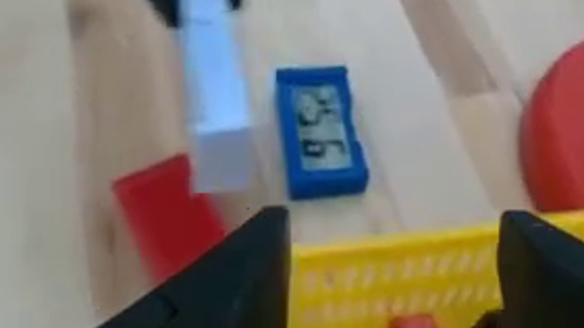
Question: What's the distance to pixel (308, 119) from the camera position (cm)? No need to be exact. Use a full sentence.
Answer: From where the picture was taken, pixel (308, 119) is about 31 centimetres away.

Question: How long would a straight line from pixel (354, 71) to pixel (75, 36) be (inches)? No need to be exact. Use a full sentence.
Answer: The distance separating pixel (354, 71) and pixel (75, 36) is roughly 6 inches.

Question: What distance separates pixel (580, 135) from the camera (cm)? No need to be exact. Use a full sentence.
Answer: Pixel (580, 135) is at a depth of 30 centimetres.

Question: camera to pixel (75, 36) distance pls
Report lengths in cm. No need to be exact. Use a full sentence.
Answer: Pixel (75, 36) is at a depth of 34 centimetres.

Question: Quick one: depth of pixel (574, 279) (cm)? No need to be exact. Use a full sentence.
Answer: In this image, the depth of pixel (574, 279) is roughly 8 centimetres.

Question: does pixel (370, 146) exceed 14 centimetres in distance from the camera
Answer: Yes

